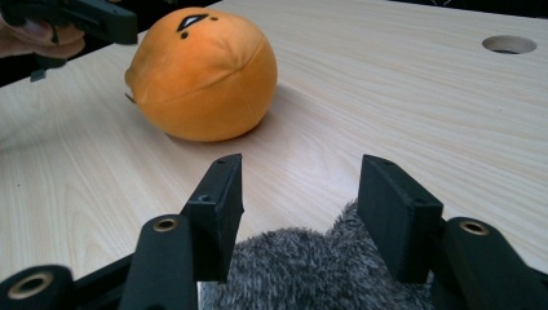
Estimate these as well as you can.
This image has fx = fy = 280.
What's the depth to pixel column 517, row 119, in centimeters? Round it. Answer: 23 cm
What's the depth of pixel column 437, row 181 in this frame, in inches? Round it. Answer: 8 in
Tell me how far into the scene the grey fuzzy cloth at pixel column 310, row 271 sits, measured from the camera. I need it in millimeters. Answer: 131 mm
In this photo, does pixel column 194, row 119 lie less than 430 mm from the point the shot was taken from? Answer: yes
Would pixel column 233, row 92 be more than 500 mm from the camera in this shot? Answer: no
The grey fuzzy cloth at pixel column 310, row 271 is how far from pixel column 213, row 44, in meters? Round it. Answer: 0.16 m
